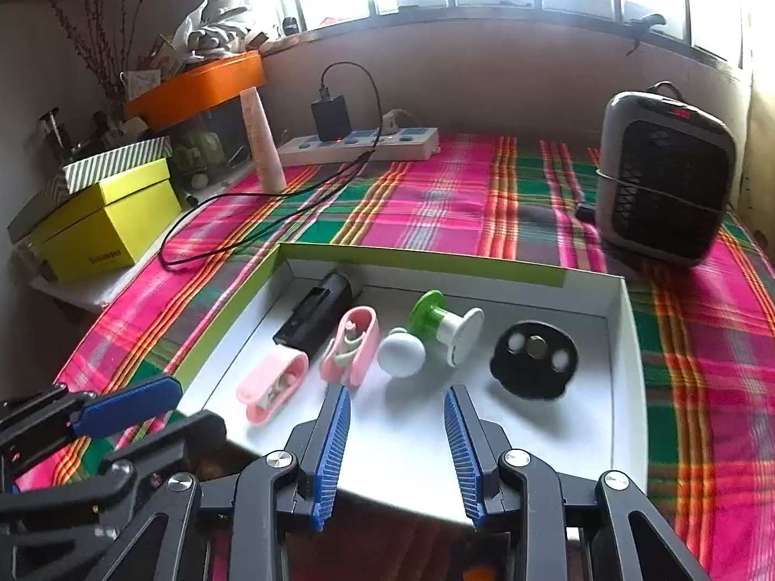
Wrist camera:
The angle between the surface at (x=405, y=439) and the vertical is 89 degrees.
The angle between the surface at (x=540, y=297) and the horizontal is 85 degrees.
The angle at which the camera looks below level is 42 degrees.
